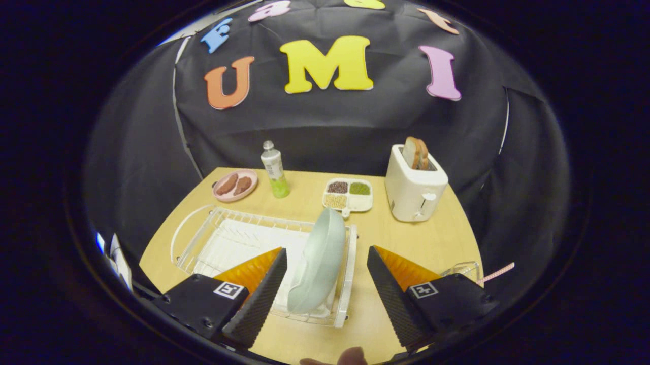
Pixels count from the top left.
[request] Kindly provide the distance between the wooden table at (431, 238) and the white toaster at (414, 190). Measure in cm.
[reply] about 19.3 cm
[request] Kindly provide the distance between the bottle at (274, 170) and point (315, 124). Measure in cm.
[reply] about 27.5 cm
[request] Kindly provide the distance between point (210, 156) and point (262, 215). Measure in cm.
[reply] about 62.3 cm
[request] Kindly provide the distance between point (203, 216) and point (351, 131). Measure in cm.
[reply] about 67.9 cm
